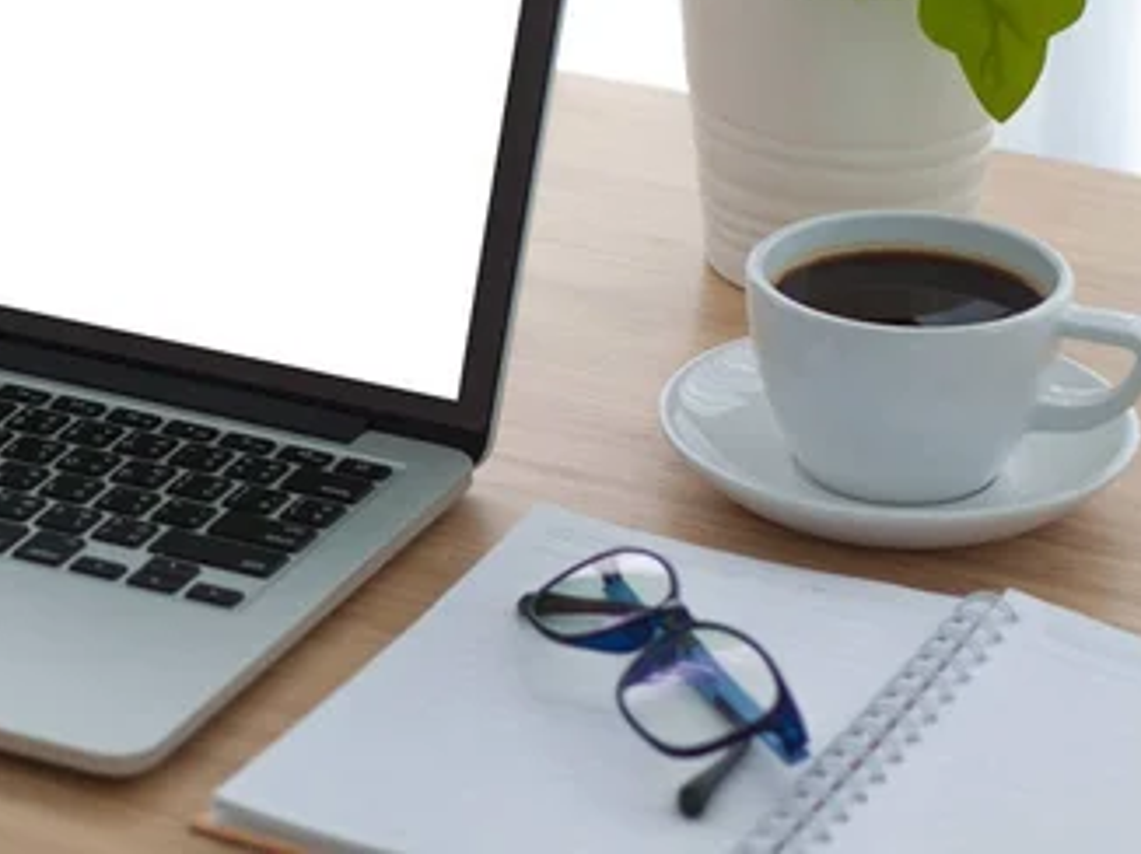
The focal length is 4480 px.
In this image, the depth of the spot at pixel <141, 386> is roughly 1410mm.
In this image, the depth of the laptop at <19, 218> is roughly 1437mm.
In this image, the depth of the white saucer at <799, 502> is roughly 1343mm.
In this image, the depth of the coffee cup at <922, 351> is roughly 1311mm.
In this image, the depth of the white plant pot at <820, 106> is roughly 1466mm.
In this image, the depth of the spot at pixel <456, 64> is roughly 1378mm.
